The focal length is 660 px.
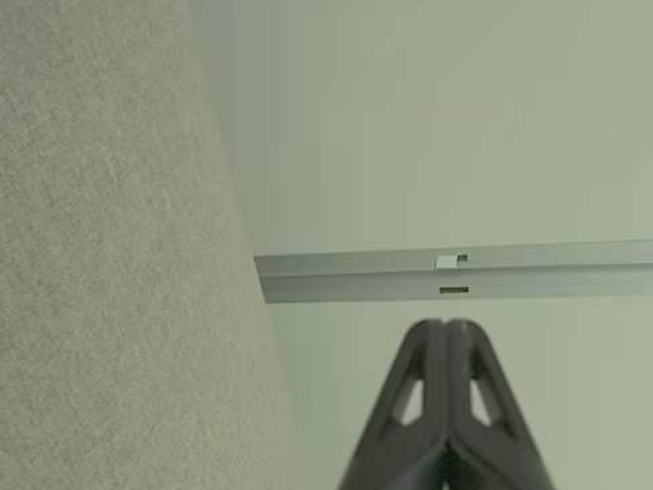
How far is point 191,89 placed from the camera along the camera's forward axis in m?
0.365

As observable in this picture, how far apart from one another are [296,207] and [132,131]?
46.1 centimetres

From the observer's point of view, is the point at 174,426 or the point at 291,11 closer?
the point at 174,426

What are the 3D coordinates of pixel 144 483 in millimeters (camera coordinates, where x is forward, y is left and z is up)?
(280, 76, -101)

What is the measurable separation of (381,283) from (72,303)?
22.08 inches

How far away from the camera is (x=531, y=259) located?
0.726m

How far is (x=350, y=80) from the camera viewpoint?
67.5cm

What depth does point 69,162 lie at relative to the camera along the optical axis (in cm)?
24.8

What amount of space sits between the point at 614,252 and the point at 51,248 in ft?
2.051

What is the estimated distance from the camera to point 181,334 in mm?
323

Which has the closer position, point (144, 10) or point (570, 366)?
point (144, 10)

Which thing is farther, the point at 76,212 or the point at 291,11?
the point at 291,11

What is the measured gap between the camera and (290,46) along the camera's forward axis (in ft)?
2.205

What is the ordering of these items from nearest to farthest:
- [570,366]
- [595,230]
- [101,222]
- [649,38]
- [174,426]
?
[101,222] < [174,426] < [649,38] < [595,230] < [570,366]

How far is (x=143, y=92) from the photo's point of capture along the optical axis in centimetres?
30.7

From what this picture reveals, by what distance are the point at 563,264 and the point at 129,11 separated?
0.561m

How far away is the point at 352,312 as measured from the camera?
81.2 cm

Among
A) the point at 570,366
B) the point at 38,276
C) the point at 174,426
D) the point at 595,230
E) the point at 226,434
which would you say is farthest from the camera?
the point at 570,366

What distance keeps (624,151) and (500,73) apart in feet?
0.499

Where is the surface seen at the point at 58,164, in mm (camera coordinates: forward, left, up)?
(242, 91, 27)

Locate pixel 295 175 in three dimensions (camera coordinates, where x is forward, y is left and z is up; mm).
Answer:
(734, 31, 75)

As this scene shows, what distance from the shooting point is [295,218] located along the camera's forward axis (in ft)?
2.486

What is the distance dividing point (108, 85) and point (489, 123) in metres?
0.468
